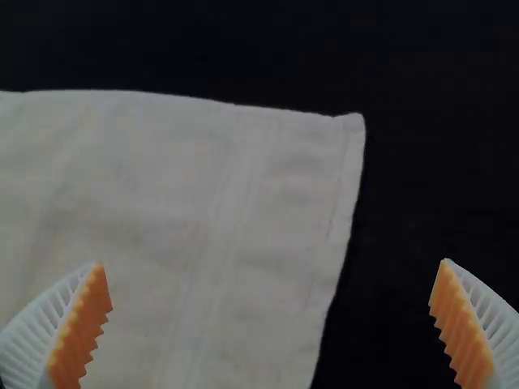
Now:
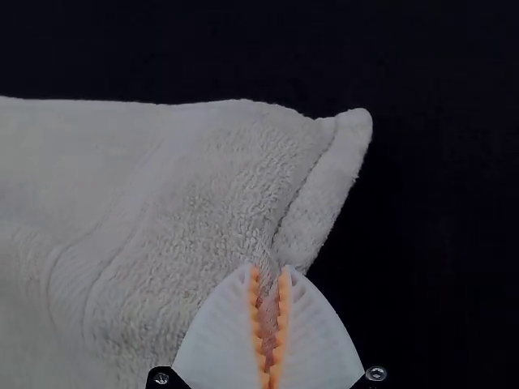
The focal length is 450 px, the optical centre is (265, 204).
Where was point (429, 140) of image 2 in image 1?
[406, 172]
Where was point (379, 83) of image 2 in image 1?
[376, 136]
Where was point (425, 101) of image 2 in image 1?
[404, 148]
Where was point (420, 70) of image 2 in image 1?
[402, 129]
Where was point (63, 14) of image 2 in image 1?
[120, 52]
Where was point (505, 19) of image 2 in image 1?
[462, 93]
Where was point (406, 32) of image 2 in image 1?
[394, 102]
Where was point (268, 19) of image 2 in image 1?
[300, 85]
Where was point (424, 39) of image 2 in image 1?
[405, 107]
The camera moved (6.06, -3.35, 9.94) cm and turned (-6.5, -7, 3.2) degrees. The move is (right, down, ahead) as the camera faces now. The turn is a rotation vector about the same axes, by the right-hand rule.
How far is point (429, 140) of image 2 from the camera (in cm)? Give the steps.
Same point in image 1: (406, 172)
Lens distortion: too large to triangulate
Depth by eye ≈ 17.6 cm
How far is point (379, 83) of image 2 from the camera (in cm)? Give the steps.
Same point in image 1: (376, 136)
Lens distortion: too large to triangulate
Depth by eye ≈ 19.3 cm
